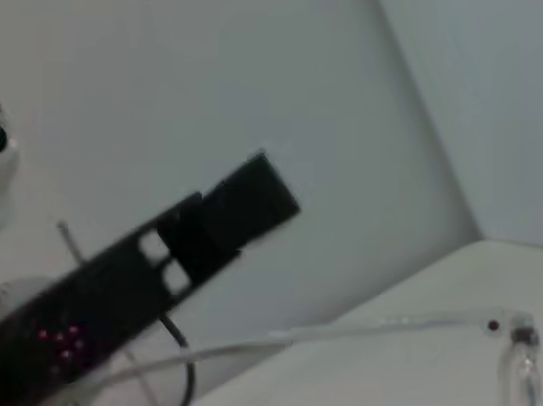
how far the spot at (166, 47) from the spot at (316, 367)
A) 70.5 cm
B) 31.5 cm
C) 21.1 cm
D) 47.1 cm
B) 31.5 cm

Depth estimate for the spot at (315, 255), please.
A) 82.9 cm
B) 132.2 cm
A) 82.9 cm

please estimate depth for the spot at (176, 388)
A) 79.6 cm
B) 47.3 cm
A) 79.6 cm

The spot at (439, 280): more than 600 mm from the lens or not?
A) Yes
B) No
A) Yes

